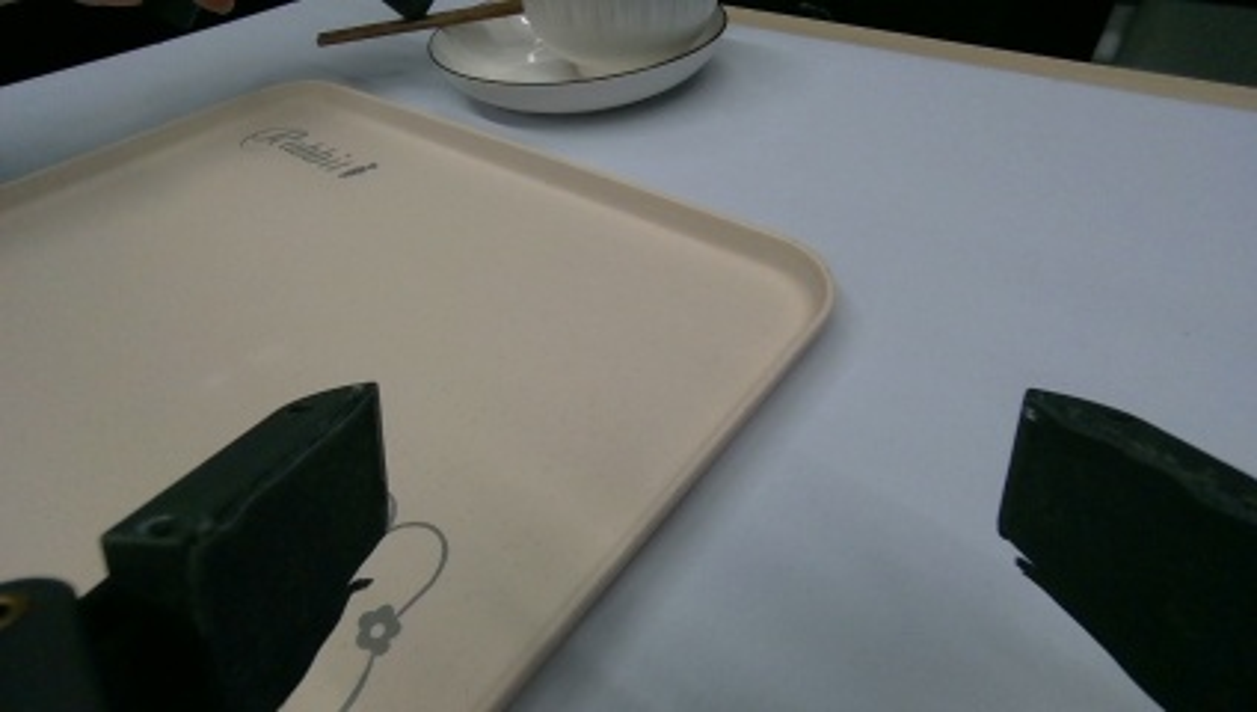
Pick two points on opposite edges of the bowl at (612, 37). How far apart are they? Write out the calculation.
Actual size ≈ 9.2 cm
Edges: (538, 35), (695, 35)
Size in pixels = 695 − 538 = 157 px
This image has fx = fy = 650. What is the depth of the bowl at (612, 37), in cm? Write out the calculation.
Depth = focal length × actual size / size in pixels = 650 × 9.2 / 157 = 38.1 cm
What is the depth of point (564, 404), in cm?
21.0
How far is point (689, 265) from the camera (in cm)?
25.6
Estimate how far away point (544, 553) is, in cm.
17.3
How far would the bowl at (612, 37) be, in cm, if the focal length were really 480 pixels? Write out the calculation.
Depth = focal length × actual size / size in pixels = 480 × 9.2 / 157 = 28.1 cm
